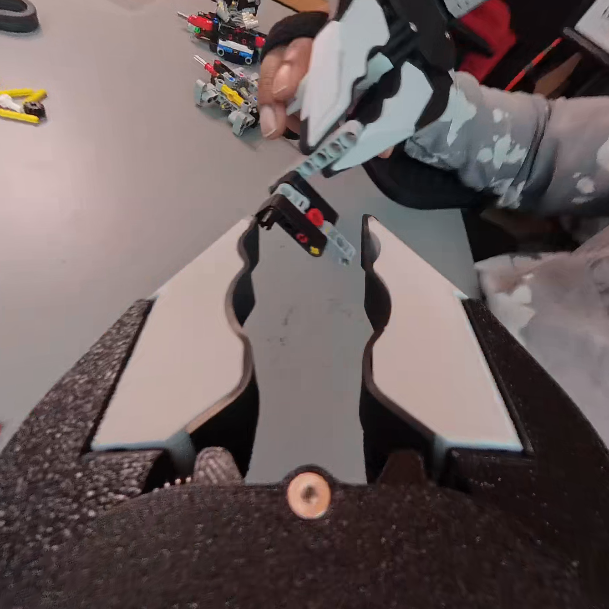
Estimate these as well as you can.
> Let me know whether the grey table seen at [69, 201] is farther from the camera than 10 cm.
Yes.
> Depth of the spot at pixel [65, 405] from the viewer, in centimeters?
7.2
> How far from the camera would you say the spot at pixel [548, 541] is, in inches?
2.1
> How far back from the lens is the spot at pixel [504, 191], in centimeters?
39.3
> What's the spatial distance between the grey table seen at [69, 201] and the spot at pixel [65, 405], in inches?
8.8
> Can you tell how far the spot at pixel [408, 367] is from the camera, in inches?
3.1
